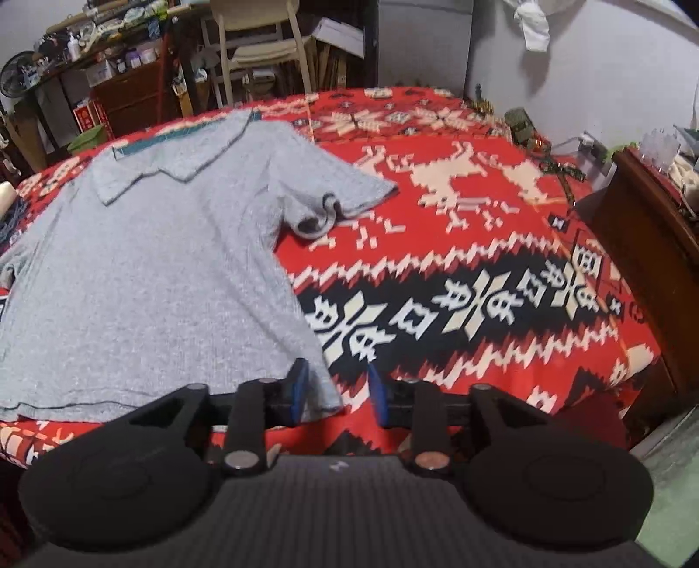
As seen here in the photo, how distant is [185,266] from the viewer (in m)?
0.247

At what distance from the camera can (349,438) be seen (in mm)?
165

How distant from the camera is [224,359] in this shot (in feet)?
0.641

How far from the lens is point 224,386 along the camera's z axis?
0.603ft

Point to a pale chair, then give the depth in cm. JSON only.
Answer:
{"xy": [266, 53], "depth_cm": 106.9}

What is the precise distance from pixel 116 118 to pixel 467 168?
2.037m

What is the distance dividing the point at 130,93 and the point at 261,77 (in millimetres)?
781

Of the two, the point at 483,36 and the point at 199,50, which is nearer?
the point at 483,36

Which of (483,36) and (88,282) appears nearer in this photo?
(88,282)

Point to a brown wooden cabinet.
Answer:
[646,244]

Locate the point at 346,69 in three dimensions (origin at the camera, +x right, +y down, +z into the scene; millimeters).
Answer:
(52, -1179, 1478)

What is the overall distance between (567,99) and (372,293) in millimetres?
1303

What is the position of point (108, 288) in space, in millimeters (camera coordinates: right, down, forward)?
(-204, 2, 238)

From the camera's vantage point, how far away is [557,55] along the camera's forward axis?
0.796 m

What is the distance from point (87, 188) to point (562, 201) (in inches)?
24.31

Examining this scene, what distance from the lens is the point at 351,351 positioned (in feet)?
0.656

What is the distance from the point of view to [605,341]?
0.174 metres

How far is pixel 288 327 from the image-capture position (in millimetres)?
206

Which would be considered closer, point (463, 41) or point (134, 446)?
point (134, 446)
